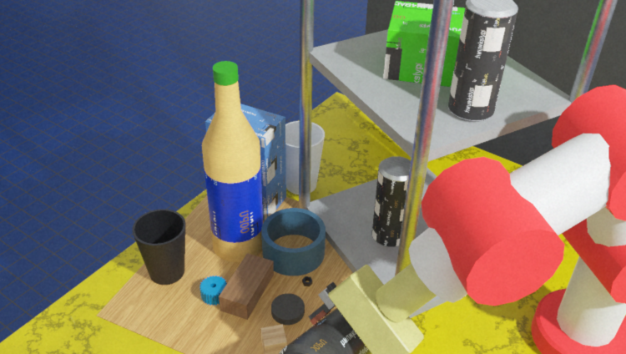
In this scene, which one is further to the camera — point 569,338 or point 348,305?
point 569,338

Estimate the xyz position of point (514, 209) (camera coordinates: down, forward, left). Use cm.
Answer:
(2.8, 56.3, -17.4)

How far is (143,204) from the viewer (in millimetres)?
2055

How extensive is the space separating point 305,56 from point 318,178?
29.9 cm

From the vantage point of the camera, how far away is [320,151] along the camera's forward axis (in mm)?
1031

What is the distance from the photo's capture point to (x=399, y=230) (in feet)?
3.084

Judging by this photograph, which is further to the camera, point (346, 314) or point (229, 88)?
point (229, 88)

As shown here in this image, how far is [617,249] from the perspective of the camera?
0.699m

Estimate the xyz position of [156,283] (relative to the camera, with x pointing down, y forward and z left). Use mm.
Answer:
(149, 923, 219)

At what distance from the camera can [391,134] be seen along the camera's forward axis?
733 mm

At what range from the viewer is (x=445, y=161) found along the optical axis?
1153 mm

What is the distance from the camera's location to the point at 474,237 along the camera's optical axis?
0.560 metres

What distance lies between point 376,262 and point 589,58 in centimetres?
39.7

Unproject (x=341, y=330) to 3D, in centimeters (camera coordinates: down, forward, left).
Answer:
(16.5, 70.7, -3.1)

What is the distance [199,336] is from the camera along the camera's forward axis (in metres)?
0.855

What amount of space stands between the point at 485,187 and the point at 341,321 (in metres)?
0.236

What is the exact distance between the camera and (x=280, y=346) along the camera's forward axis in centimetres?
81.9

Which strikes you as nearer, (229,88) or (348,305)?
(348,305)

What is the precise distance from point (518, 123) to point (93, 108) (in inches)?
79.84

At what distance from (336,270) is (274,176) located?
17.1 centimetres

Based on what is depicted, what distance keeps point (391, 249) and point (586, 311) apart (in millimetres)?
284
